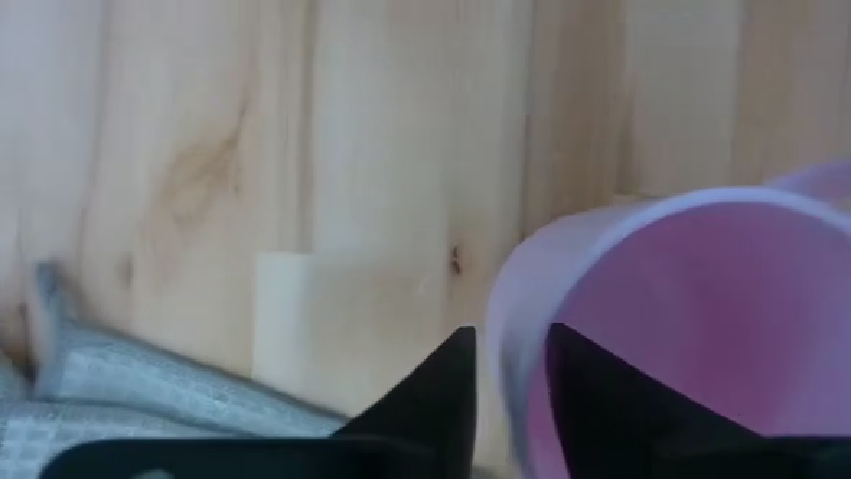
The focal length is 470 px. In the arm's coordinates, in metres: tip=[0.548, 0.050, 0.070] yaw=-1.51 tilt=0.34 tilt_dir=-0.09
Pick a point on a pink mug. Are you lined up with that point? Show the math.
Pink mug: at (742, 287)
Where the gripper would land: (486, 316)
Error right in the picture ≈ 0.068 m
Error up in the picture ≈ 0.012 m
Picture right, in the arm's axes = (cos(yaw), sin(yaw)) = (cos(-1.51), sin(-1.51)) = (0.061, -0.998)
Picture up, in the arm's axes = (-sin(yaw), cos(yaw)) = (0.998, 0.061)
Move = error right · picture right + error up · picture up = 0.068 · (0.061, -0.998) + 0.012 · (0.998, 0.061) = (0.016, -0.067) m
Target = tip + move = (0.548, 0.050) + (0.016, -0.067) = (0.564, -0.017) m
Distance to move = √(0.016² + (-0.067)²) = 0.069 m
Lined up (within 0.02 m)? 0.069 ≥ 0.02, so no
